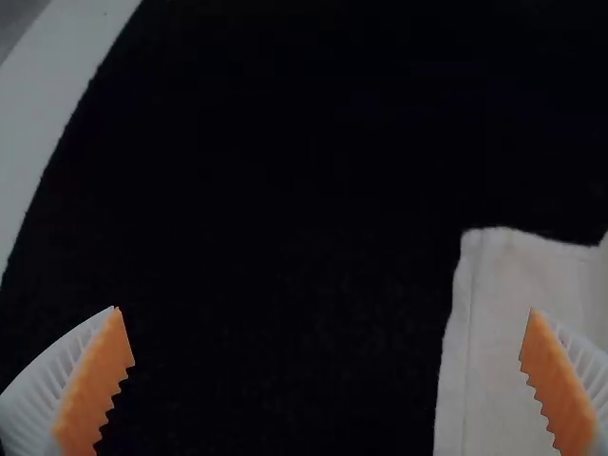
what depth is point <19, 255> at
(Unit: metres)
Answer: 0.300 m
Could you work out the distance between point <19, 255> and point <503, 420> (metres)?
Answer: 0.316 m
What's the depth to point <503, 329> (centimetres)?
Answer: 24.9 cm
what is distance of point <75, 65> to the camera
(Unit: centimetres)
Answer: 42.9 cm
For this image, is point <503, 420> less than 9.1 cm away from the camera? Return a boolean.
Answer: false
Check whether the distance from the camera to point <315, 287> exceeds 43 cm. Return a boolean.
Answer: false
